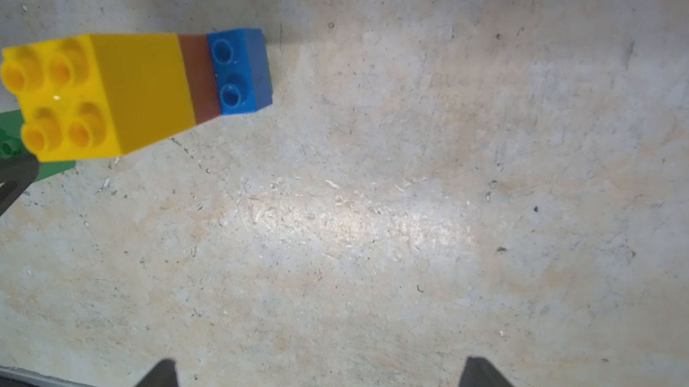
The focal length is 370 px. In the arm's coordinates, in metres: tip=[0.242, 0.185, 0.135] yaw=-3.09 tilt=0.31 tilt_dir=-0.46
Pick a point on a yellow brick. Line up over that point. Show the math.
Yellow brick: at (141, 93)
Spot straight below the gripper: (386, 182)
Offset right in the picture ~ -0.066 m
Offset up in the picture ~ 0.059 m
Picture right, in the arm's axes = (cos(yaw), sin(yaw)) = (cos(-3.09), sin(-3.09)) = (-0.999, -0.052)
Picture up, in the arm's axes = (-sin(yaw), cos(yaw)) = (0.052, -0.999)
Move = offset right * picture right + offset up * picture up = -0.066 * (-0.999, -0.052) + 0.059 * (0.052, -0.999) = (0.069, -0.056) m
Goal = tip + move = (0.242, 0.185) + (0.069, -0.056) = (0.311, 0.129) m
Length of the move = sqrt(0.069**2 + (-0.056)**2) = 0.089 m
Lined up already (within 0.02 m)? 0.089 >= 0.02, so no
